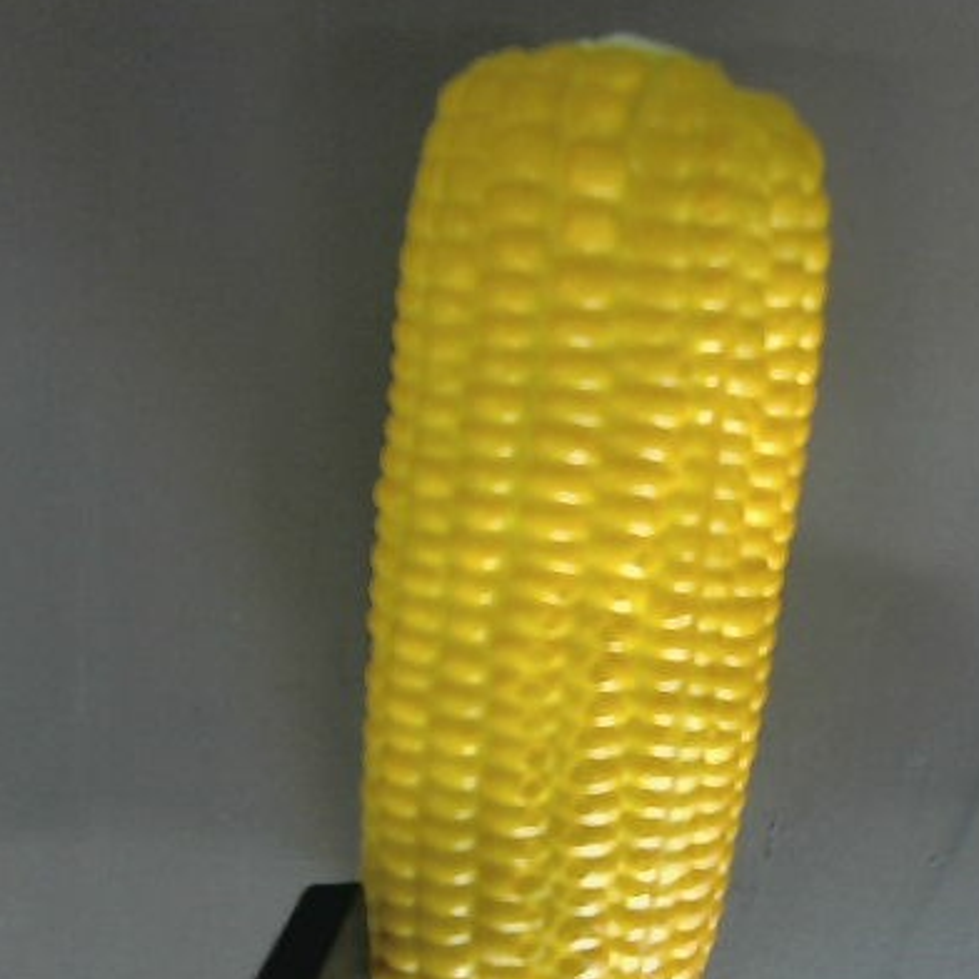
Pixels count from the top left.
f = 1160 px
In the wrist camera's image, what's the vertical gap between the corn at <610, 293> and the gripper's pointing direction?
0.082 m up

